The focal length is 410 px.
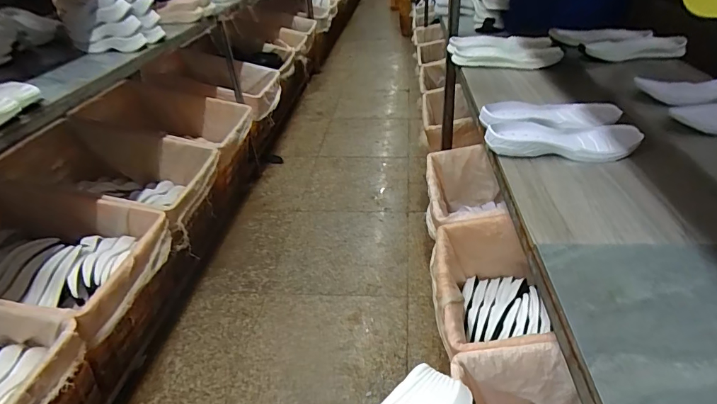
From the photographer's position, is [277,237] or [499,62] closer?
[499,62]

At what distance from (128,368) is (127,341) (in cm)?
11.5

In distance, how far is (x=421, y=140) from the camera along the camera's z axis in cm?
236.5

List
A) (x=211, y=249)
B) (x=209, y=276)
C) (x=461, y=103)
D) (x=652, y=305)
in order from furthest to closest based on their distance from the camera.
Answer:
(x=461, y=103) → (x=209, y=276) → (x=211, y=249) → (x=652, y=305)

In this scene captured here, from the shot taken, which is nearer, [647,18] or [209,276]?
[647,18]

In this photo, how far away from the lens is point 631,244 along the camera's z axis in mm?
544

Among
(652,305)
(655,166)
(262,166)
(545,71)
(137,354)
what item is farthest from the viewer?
(262,166)

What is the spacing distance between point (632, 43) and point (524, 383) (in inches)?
42.61

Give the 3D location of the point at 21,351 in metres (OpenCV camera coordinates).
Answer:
(-0.904, 0.404, 1.160)

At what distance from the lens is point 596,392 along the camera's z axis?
385mm

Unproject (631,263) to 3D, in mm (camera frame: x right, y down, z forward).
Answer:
(357, 80, 514)

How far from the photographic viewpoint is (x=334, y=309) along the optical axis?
67.81 inches

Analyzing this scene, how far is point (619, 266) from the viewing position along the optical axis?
512mm

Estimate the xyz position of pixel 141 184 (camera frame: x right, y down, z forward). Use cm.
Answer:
(-104.2, -8.1, 207.7)

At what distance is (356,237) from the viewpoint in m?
2.143

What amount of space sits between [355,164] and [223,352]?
1600 mm

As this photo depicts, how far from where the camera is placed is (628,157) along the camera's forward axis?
2.414 ft

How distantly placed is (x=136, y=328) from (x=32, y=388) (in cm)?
49.9

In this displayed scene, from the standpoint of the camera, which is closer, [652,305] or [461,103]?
[652,305]

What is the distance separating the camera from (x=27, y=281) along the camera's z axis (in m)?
1.300

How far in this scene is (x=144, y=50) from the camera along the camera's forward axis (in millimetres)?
1726

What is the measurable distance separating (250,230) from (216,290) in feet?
1.456

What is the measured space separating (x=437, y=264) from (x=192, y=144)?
1355 millimetres
